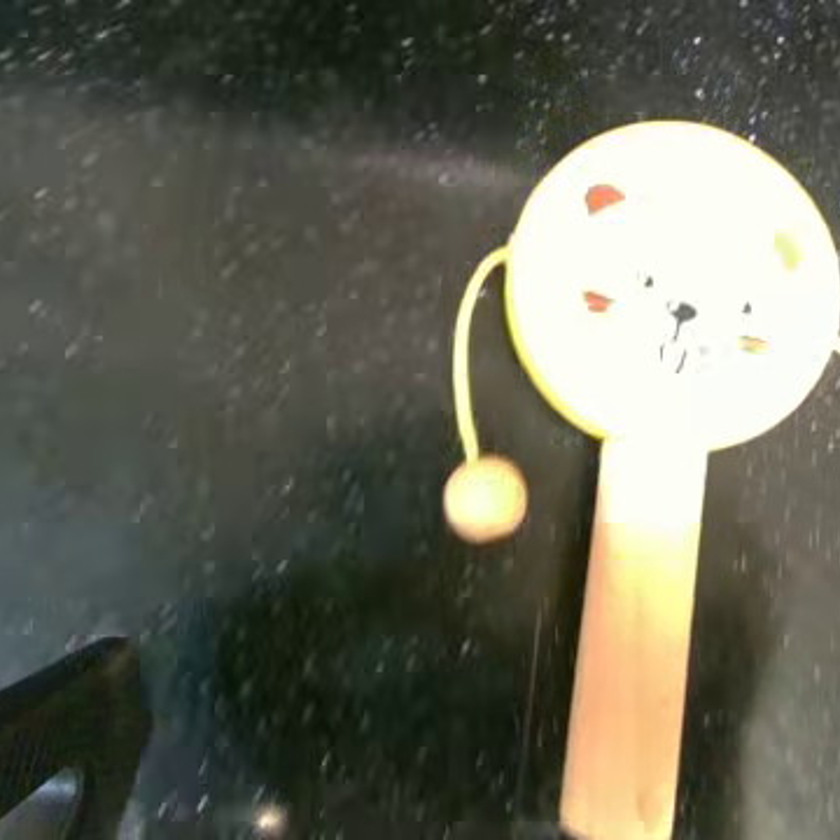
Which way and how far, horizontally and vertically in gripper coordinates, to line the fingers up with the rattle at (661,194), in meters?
0.021 m to the right and 0.051 m up.

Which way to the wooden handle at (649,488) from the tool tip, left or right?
Right.

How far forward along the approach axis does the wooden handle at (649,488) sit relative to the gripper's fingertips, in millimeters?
20 mm.

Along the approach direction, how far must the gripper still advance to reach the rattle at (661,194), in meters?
0.042 m.

